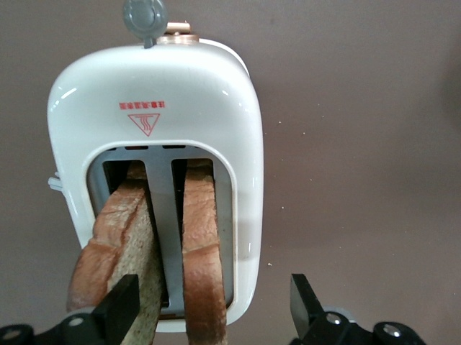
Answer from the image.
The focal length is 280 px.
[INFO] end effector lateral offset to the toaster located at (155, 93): 3.0 cm to the left.
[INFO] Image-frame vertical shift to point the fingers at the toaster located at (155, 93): Up.
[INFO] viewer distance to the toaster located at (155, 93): 14.6 cm.
